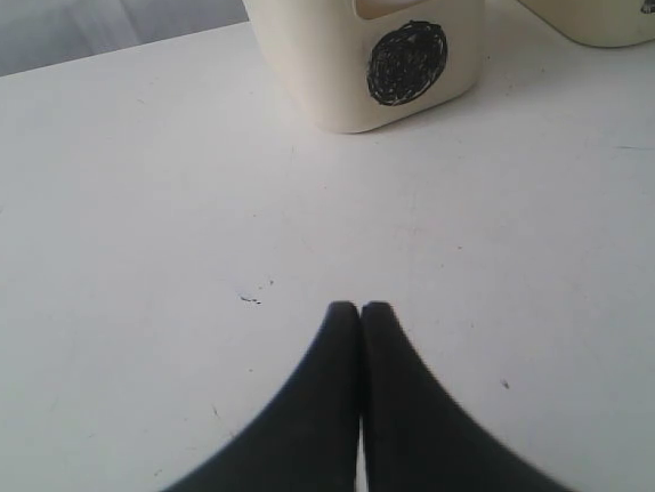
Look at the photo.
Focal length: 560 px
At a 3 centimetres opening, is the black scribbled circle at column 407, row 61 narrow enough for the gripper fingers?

Nope.

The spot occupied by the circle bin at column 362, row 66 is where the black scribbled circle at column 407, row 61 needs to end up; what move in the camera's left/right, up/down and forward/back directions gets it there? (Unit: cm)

Left by 3.5 centimetres, down by 0.7 centimetres, back by 1.2 centimetres.

